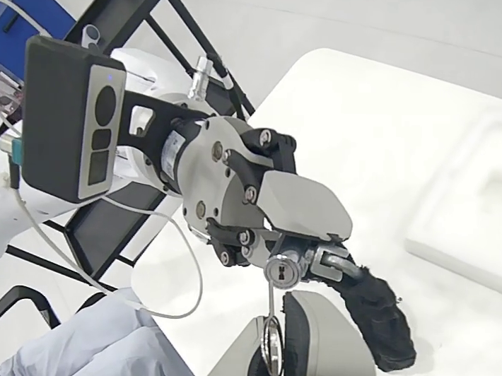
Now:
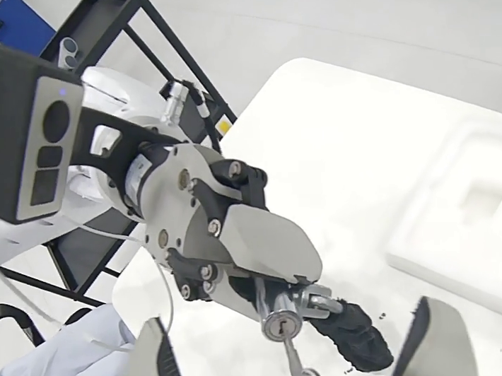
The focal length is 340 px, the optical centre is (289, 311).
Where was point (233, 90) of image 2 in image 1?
[251, 80]
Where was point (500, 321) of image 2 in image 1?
out of view
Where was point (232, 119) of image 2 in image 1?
[250, 111]
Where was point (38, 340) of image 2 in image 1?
[54, 322]
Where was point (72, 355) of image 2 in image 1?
[89, 336]
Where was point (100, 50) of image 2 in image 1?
[124, 37]
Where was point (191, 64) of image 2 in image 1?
[210, 53]
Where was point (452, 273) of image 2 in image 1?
[469, 259]
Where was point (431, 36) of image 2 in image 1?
[449, 31]
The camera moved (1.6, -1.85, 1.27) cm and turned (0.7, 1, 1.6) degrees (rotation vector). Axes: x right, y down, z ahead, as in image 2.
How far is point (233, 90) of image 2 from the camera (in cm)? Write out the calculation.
Match in image 1: (251, 80)
Lens distortion: small
Without the rotation = (251, 80) rotated by (-0.7, -1, -1.6) degrees = (239, 87)
Disparity in x = 239 - 233 = 6 px, too small to triangulate
Depth by eye ~ 169.0 cm
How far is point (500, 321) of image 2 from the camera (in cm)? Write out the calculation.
Match in image 1: out of view, so can't triangulate
Depth by eye ~ 37.5 cm
